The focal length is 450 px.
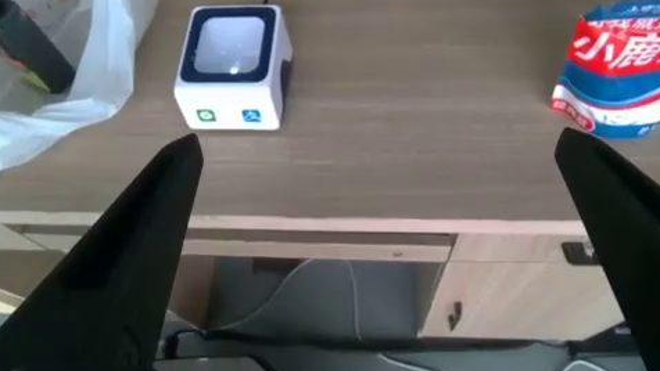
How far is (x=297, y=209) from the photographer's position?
0.416 meters

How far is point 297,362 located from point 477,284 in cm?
56.2

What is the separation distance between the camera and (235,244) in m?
0.531

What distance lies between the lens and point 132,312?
0.083 meters

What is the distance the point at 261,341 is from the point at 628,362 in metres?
0.813

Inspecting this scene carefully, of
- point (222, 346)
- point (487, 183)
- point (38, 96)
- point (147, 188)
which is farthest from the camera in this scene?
point (222, 346)

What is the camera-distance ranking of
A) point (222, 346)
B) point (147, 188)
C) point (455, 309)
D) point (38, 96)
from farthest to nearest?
point (222, 346), point (455, 309), point (38, 96), point (147, 188)

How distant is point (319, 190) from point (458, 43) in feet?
0.782

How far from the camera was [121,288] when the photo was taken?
3.08 inches

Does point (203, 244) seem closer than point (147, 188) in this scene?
No

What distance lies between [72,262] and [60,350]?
19 mm

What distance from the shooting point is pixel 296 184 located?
0.429m

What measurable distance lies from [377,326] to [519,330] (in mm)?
332

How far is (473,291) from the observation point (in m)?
0.650

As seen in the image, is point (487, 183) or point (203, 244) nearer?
point (487, 183)

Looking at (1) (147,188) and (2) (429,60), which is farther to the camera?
(2) (429,60)

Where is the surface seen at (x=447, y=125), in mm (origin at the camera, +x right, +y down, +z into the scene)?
(117, -61, 449)

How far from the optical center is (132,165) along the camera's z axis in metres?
0.458

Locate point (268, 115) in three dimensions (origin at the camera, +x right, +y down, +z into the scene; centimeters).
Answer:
(-5.9, -6.8, 44.1)

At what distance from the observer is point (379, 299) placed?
1.087 meters

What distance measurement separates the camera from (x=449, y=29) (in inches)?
20.24

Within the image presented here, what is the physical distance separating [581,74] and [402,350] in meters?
0.807

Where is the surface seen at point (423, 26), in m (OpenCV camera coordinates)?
(0.109, -0.185, 0.519)
